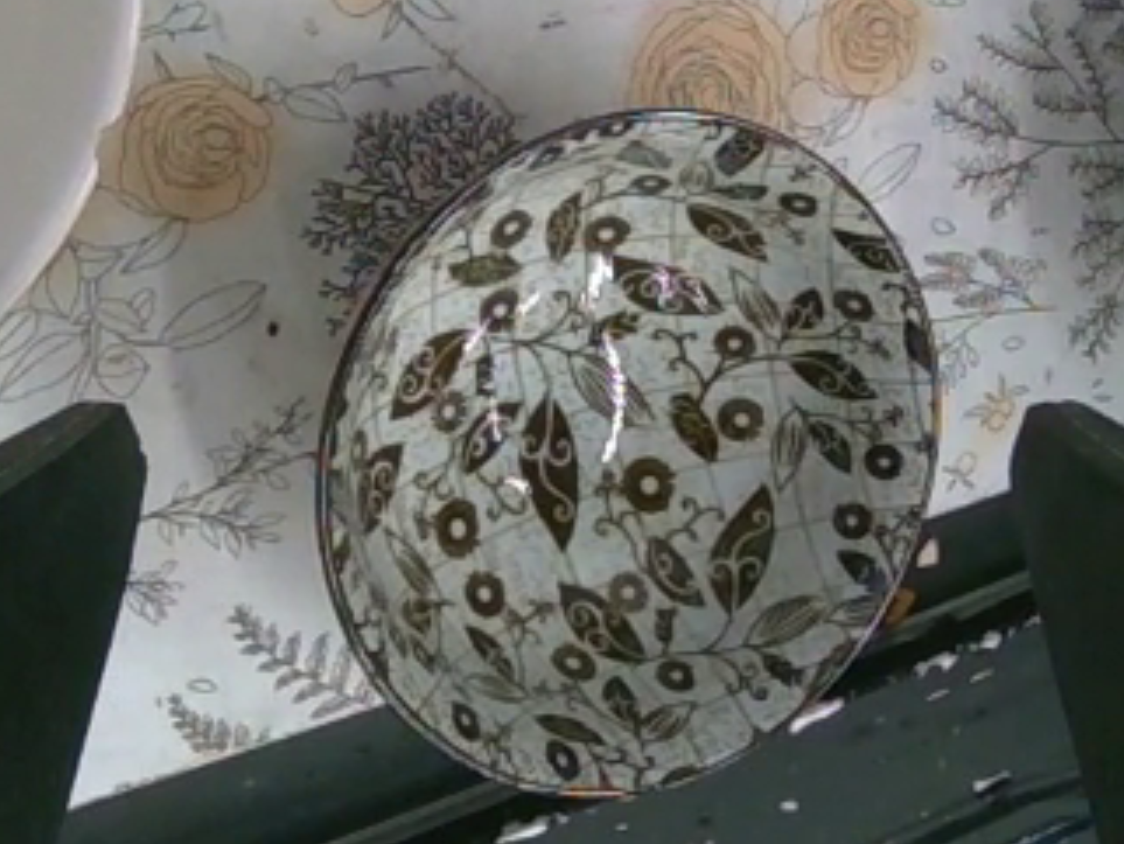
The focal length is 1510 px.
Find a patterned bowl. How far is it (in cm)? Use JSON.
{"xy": [635, 386], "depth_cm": 30.3}
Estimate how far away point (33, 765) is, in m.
0.119
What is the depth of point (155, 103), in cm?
26.4
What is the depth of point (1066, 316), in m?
0.365
